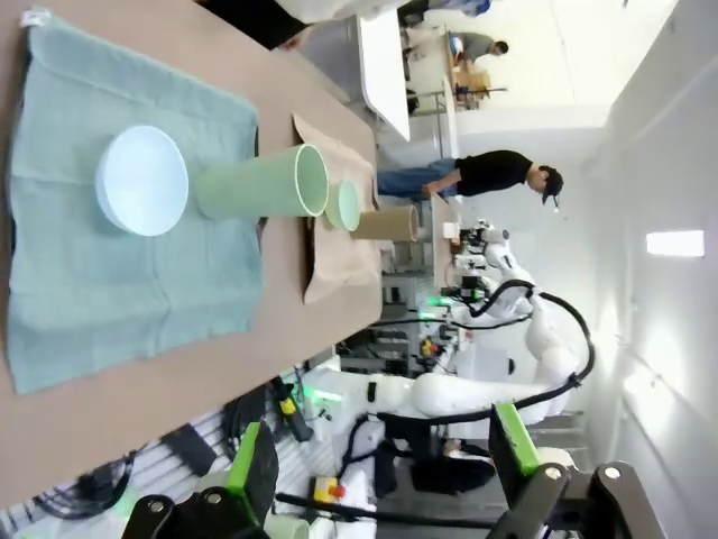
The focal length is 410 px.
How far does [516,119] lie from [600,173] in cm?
119.1

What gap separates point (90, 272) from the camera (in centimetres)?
37.5

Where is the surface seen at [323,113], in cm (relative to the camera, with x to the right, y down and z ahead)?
(-7.7, -43.4, 101.5)

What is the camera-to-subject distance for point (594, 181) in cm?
409.2

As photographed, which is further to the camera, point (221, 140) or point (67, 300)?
point (221, 140)

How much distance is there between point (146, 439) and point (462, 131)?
14.680ft

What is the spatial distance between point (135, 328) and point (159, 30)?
421 mm

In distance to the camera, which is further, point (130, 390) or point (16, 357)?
point (130, 390)

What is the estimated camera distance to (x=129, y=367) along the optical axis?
450 millimetres

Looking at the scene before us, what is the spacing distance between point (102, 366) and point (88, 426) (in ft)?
0.239

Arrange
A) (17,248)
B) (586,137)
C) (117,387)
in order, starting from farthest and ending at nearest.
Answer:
(586,137) > (117,387) > (17,248)

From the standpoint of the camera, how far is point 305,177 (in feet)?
1.682

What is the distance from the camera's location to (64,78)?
309 millimetres

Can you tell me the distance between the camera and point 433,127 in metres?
3.891

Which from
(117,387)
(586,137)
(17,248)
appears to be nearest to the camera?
(17,248)

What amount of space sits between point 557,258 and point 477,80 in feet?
7.385

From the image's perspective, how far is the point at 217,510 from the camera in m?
0.084

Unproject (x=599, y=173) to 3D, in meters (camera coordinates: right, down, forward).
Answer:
(2.872, -1.218, 4.030)

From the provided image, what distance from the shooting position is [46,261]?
0.315m

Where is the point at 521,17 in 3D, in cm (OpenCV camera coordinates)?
(189.5, -293.6, 364.9)

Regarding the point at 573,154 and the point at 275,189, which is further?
the point at 573,154

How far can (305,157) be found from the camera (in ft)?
1.620

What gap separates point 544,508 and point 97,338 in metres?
0.451
